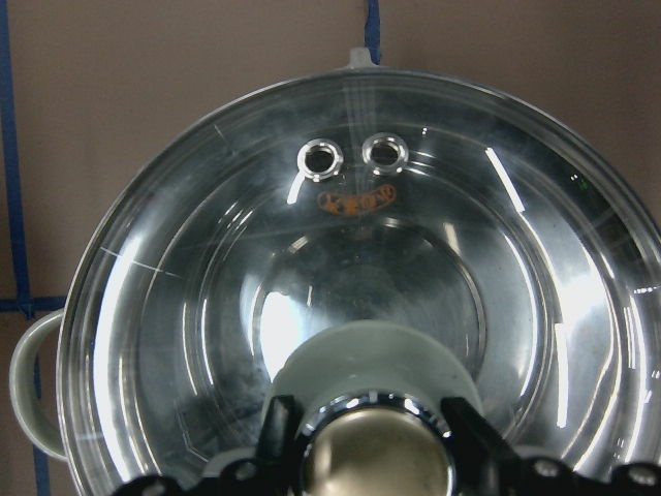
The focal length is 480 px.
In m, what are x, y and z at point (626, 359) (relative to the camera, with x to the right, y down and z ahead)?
(0.124, 0.049, 0.203)

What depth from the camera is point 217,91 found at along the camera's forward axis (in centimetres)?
31.0

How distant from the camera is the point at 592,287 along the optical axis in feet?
0.714

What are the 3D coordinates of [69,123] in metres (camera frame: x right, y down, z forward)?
(-0.177, -0.080, 0.315)

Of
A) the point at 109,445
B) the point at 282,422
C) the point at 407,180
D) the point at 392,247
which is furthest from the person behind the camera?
the point at 392,247

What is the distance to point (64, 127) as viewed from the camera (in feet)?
1.035

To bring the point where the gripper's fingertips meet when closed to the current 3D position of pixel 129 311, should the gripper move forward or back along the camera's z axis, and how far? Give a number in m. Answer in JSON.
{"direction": "forward", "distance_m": 0.041}

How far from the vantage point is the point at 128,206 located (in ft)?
0.616

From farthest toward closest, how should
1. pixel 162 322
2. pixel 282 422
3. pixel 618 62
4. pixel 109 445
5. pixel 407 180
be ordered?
1. pixel 618 62
2. pixel 407 180
3. pixel 162 322
4. pixel 109 445
5. pixel 282 422

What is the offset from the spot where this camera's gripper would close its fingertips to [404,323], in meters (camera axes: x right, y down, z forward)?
(0.029, -0.013, 0.122)

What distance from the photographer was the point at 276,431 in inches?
5.15

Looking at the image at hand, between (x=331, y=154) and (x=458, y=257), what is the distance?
9.4cm

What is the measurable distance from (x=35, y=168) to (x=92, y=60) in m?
0.082

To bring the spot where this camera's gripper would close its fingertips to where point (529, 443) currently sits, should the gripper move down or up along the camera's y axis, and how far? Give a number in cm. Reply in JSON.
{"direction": "down", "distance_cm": 4.3}

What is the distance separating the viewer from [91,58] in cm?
31.2

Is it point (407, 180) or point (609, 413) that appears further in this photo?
point (407, 180)

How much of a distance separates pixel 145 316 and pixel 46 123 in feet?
0.619

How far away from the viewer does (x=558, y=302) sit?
0.783ft

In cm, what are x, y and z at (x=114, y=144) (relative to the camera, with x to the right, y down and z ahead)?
(-14.7, -6.6, 31.5)

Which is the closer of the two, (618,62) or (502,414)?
(502,414)

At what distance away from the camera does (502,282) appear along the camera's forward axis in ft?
0.848

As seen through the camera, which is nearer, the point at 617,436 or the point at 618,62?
the point at 617,436

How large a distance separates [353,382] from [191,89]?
0.800 ft

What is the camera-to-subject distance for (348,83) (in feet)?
0.631

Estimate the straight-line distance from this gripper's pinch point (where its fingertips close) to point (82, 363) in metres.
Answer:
0.116

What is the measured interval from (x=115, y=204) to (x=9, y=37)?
0.713 ft

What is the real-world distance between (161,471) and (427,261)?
16.8 cm
